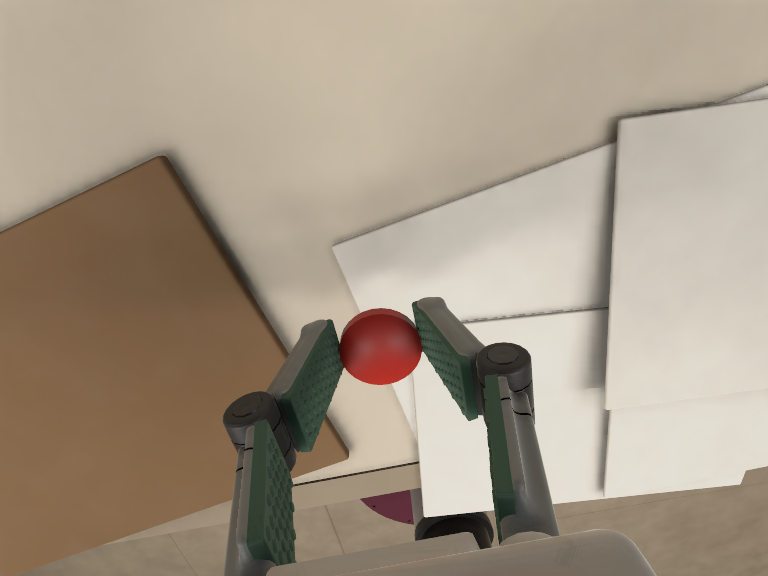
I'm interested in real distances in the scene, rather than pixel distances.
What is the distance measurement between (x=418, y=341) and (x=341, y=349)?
33mm

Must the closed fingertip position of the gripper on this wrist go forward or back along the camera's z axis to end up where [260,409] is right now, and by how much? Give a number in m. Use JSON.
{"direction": "back", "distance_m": 0.044}

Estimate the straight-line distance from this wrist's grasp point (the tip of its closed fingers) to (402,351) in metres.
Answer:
0.011

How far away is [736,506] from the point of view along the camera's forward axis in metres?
1.457

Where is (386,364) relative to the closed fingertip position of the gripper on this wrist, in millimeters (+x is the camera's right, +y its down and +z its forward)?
(3, 9, 6)

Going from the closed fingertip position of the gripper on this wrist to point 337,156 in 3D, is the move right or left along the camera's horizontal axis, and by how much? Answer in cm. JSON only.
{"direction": "left", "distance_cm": 2.1}

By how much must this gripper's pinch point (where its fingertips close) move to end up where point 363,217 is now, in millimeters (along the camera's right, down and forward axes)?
(-9, -63, 48)

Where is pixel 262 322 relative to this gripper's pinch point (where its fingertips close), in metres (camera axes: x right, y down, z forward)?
(-0.069, -0.004, 0.062)

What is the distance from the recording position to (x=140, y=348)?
0.222 meters

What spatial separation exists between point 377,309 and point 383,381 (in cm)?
3.3

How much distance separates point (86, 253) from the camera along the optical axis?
198 millimetres

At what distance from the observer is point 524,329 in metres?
0.229

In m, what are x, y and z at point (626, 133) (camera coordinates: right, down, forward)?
(0.121, -0.077, 0.186)

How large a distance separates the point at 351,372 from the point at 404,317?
0.034 m

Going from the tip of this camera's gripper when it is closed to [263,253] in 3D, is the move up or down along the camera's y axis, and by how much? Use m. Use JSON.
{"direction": "up", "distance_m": 0.043}

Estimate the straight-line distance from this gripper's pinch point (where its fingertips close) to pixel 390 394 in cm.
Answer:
10.7

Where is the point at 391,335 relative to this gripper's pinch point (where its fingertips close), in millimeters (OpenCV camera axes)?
(6, -4, 0)

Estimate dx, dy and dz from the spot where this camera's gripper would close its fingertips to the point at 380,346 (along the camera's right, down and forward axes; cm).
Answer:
(0.1, 0.1, 0.2)

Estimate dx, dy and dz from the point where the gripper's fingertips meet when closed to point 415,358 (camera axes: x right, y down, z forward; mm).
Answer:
(16, 7, 6)

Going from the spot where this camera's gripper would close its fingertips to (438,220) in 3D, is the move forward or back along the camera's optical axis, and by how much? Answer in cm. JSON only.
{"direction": "forward", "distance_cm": 4.7}
